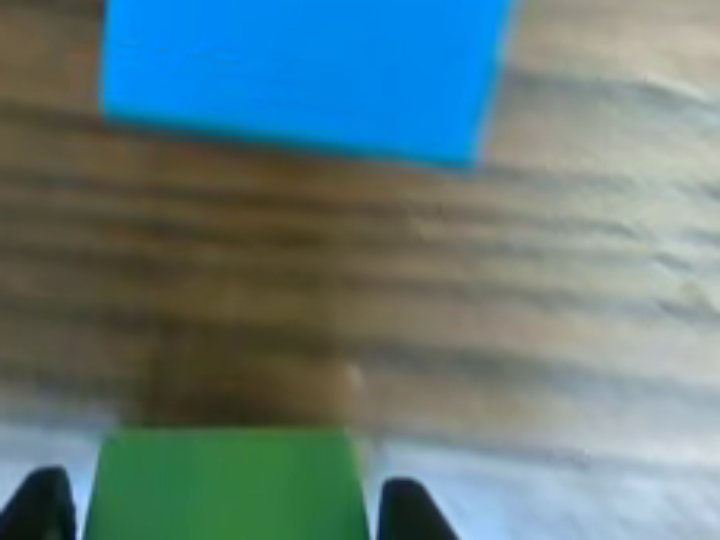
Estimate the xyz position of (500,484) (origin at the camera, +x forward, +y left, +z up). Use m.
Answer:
(0.119, -0.015, -0.024)

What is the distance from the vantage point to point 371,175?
0.101 meters

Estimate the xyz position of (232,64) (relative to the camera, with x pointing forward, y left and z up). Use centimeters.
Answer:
(7.1, 0.9, 1.4)

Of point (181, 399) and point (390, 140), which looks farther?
point (181, 399)

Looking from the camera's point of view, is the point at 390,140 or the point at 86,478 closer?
the point at 390,140

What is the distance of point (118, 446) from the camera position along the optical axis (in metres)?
0.097

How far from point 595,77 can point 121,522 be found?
0.058 metres

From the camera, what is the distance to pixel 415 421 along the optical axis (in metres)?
0.115

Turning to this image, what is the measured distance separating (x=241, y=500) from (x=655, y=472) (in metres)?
0.051

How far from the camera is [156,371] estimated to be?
11.0 cm

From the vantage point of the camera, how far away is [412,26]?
0.231ft

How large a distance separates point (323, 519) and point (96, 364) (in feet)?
0.109

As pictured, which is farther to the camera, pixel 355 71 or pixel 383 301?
pixel 383 301

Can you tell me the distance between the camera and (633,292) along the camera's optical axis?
10.8 centimetres

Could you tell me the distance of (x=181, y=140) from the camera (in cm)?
9.8

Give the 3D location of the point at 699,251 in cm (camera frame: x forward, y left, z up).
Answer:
(10.7, -3.3, 0.2)

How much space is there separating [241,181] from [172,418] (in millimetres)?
30

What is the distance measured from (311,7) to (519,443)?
63mm

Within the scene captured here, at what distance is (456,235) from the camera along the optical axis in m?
0.105

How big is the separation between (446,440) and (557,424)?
0.012 meters

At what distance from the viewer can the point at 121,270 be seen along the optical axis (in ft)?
0.343
